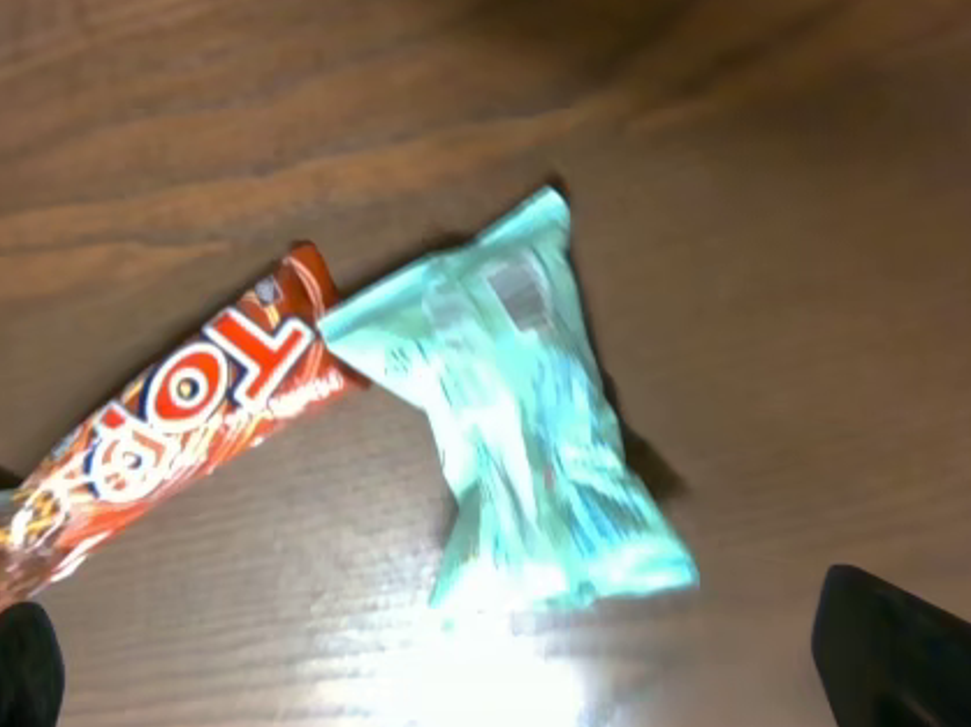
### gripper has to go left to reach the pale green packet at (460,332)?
no

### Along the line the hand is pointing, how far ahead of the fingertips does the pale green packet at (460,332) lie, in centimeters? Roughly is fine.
Still 13 centimeters.

